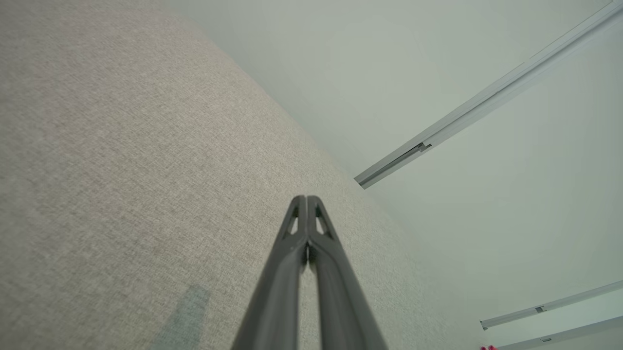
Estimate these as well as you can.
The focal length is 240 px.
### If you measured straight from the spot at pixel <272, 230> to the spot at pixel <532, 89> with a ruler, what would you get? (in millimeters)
771

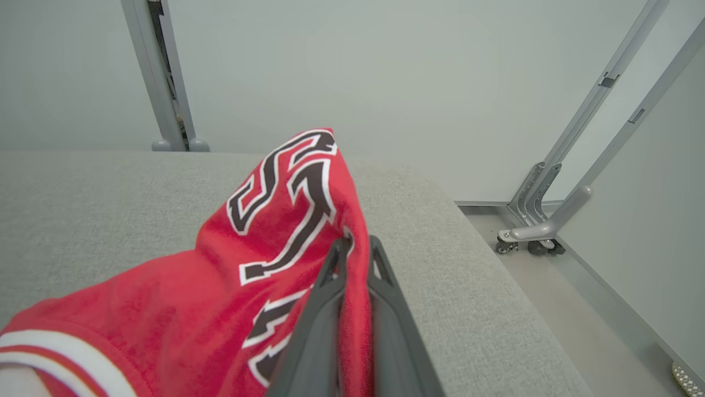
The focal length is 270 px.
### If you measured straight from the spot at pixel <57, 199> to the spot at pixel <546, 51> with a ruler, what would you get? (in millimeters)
814

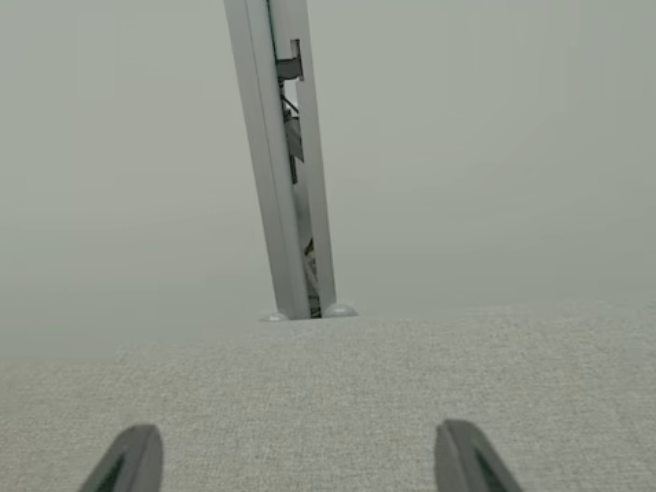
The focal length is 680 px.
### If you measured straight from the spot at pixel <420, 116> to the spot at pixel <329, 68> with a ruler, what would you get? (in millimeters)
94

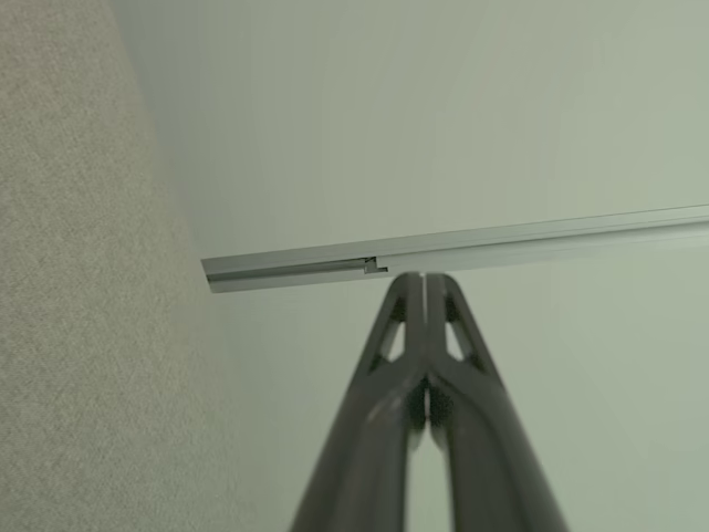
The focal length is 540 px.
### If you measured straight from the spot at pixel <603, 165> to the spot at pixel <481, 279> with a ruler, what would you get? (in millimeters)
238

